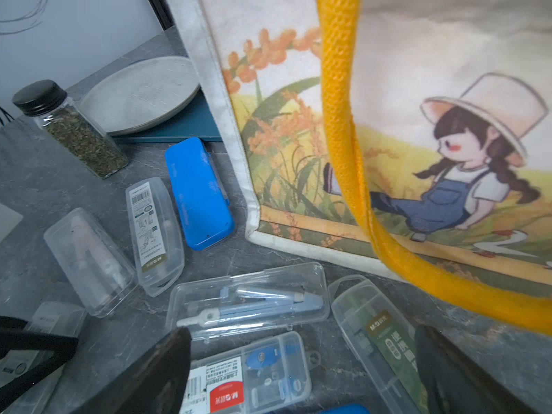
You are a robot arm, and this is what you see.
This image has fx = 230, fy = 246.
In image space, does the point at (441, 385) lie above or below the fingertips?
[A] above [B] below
[B]
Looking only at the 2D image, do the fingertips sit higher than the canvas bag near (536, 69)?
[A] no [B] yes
[A]
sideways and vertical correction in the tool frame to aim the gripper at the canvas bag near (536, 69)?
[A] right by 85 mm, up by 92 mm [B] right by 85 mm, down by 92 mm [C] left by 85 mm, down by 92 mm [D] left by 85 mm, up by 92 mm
[A]
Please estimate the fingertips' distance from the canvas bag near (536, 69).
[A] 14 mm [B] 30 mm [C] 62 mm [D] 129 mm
[D]
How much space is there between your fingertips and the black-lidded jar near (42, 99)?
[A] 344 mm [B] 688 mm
[A]
